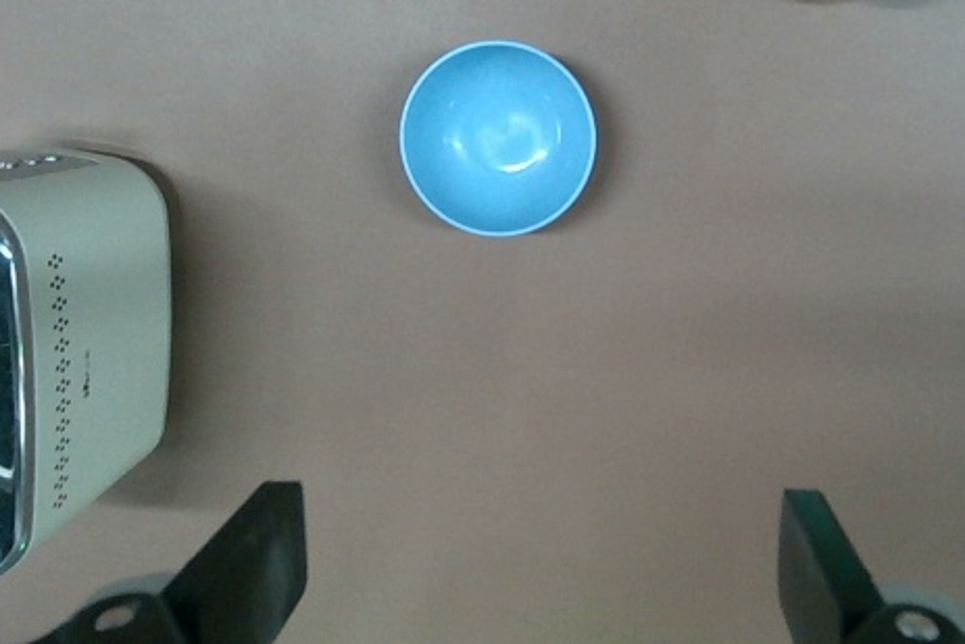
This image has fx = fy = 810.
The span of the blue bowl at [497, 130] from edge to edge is 13.5cm.
